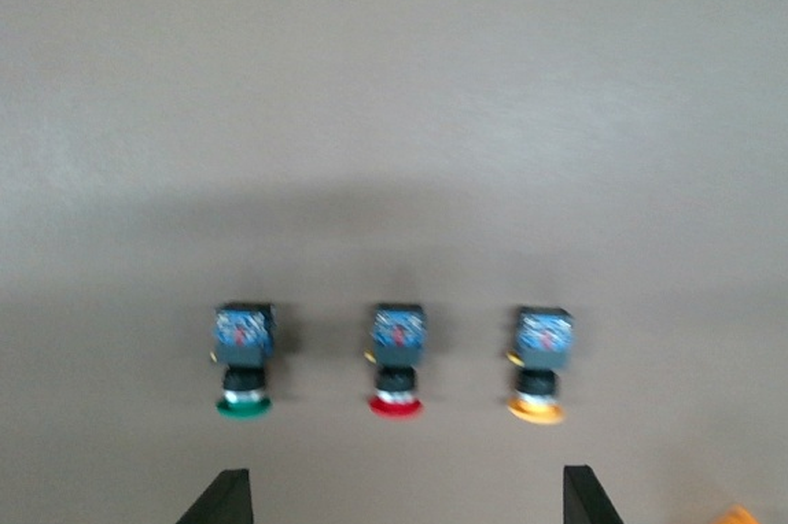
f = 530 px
Hey, is the blue-based block near <401, 323> within 0.46 m of your fingertips right now? (Y/N) -> Y.
